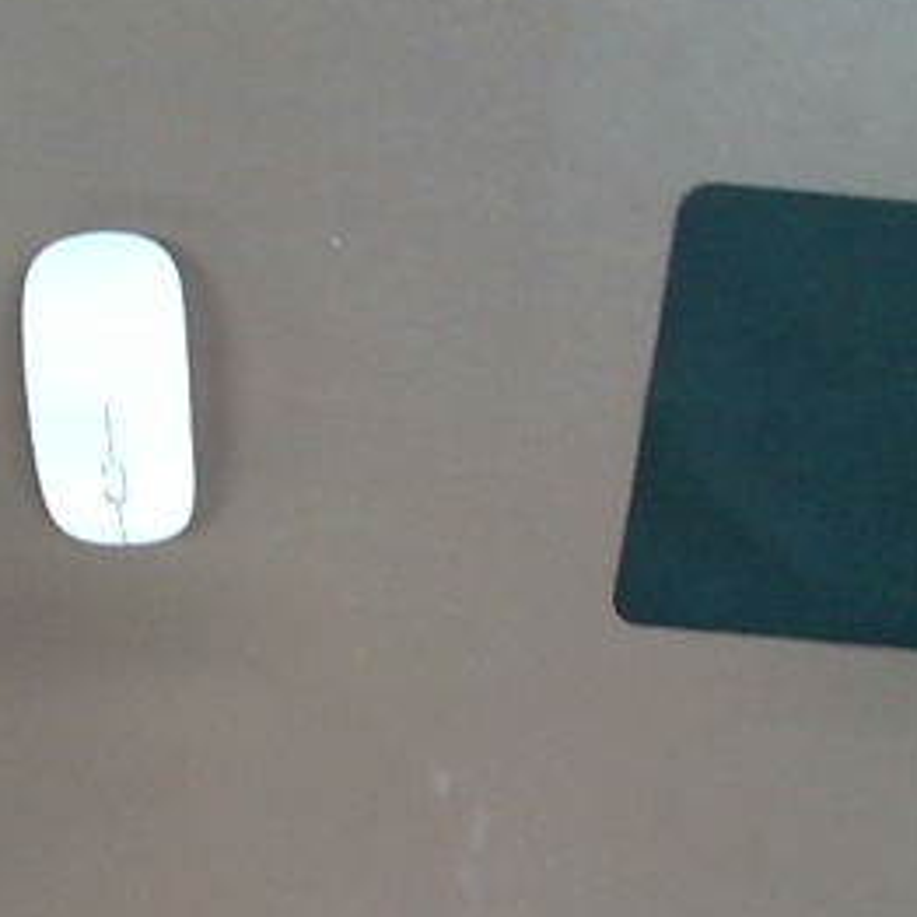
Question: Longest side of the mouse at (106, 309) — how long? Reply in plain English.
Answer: The physical length of the mouse at (106, 309) comes to roughly 112 mm.

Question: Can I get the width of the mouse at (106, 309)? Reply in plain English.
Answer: The estimated width of the mouse at (106, 309) is 58 mm.

